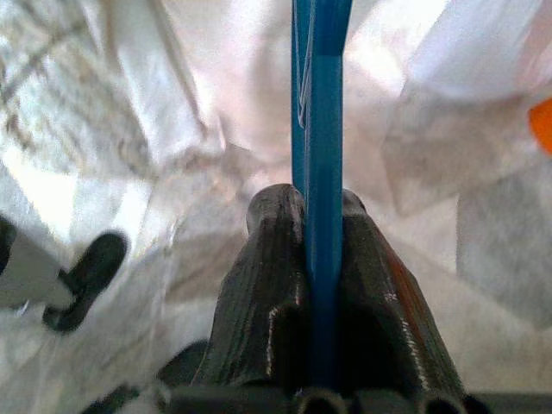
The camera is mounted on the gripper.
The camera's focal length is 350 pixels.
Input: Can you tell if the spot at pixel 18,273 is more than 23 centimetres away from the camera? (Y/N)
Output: Y
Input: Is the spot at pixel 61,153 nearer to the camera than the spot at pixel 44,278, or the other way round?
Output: the spot at pixel 44,278
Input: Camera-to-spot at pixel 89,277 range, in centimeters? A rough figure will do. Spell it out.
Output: sixty centimetres
